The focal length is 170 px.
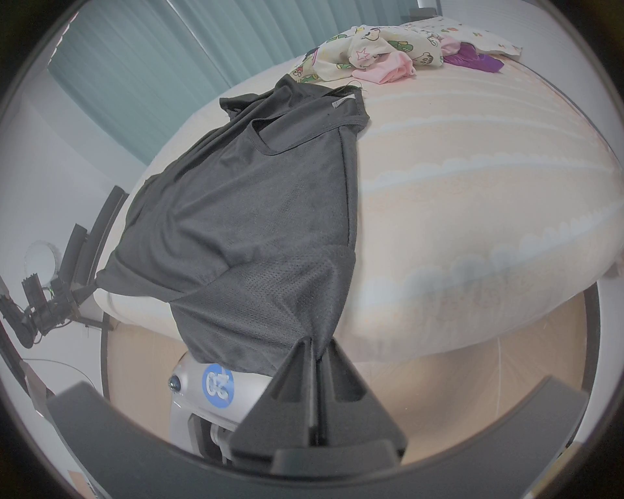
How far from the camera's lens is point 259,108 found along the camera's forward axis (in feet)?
0.664

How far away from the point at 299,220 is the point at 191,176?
8.38 inches

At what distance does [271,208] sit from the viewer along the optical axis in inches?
5.47

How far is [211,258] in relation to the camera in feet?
0.476

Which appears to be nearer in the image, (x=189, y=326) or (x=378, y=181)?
(x=378, y=181)

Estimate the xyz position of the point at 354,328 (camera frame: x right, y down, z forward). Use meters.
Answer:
(0.026, 0.048, 0.096)

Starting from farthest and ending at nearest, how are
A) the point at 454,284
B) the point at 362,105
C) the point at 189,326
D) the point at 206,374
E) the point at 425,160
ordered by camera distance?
the point at 206,374, the point at 362,105, the point at 189,326, the point at 425,160, the point at 454,284

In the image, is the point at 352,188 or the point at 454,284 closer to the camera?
the point at 454,284

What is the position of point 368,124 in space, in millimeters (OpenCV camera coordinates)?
(60, -134, 148)

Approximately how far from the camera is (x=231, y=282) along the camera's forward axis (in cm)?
12.4

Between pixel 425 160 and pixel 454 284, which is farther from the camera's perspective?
pixel 425 160

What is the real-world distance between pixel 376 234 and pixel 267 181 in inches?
4.38

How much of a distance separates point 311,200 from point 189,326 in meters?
0.169

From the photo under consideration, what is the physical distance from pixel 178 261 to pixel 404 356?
22.8 cm

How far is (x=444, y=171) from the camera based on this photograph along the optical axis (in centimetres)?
10.1

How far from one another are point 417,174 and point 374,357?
5.41 inches

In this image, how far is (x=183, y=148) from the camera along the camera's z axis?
1.289 ft

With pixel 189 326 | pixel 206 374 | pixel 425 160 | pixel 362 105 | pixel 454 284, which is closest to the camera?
pixel 454 284

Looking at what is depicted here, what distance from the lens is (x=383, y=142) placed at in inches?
5.17

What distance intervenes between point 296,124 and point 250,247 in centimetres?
15.8

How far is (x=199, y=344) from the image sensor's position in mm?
134

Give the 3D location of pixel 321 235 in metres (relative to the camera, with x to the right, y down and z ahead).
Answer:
(0.006, -0.010, 0.110)

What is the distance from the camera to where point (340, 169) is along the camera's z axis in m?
0.122
